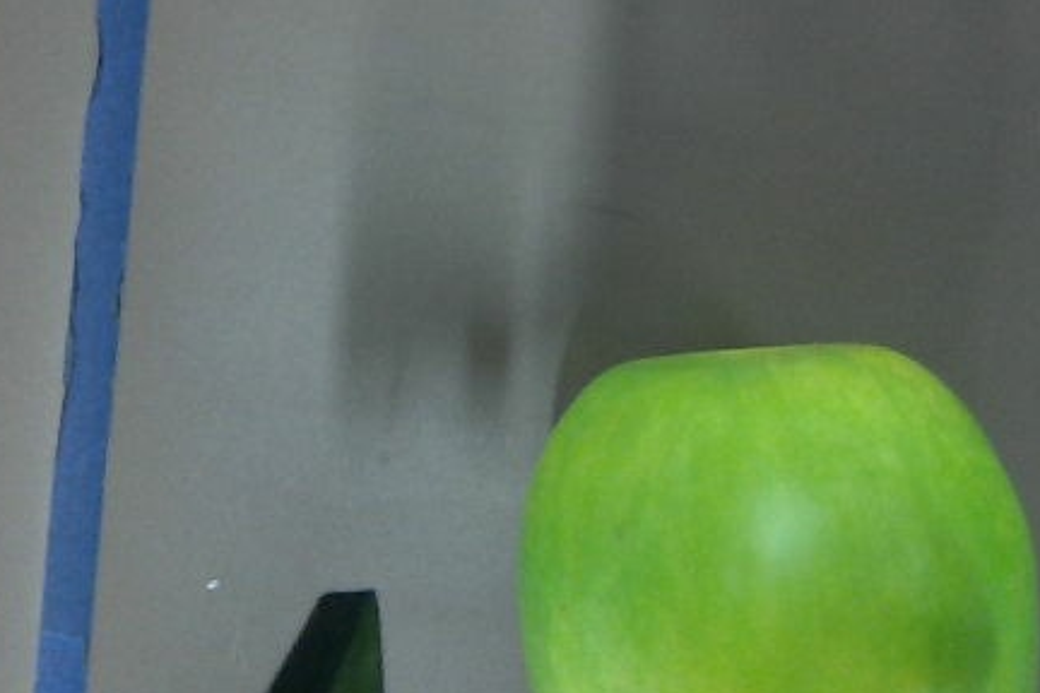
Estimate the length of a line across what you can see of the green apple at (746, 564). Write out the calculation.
True span ≈ 7.4 cm
Edge pixels: (521, 564), (1033, 564)
Span in the image = 1033 - 521 = 512 px
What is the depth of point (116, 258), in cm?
21.3
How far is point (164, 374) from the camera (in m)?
0.215
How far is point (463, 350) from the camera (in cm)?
21.7
